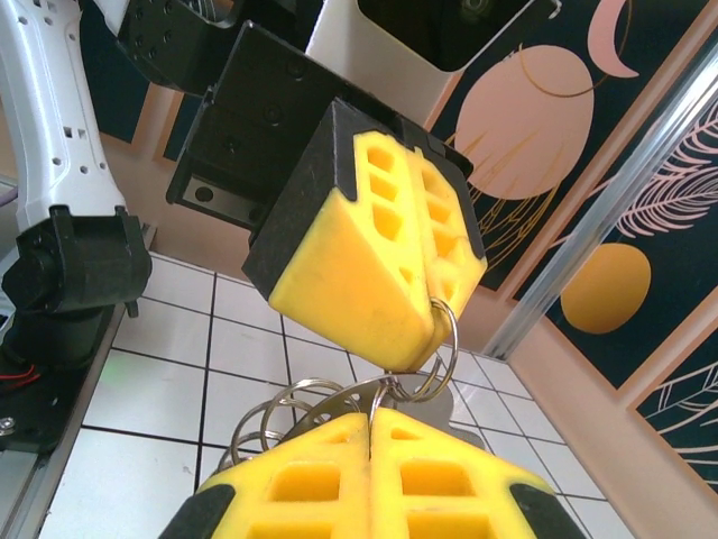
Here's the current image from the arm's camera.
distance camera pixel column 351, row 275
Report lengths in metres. ~0.097 m
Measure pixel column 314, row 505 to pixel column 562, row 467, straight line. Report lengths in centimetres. ~73.4 cm
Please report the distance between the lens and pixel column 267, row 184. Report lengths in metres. ~0.148 m
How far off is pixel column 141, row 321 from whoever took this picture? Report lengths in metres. ~0.497 m
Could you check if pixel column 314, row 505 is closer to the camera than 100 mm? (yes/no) yes
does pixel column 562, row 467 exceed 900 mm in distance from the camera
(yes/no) no
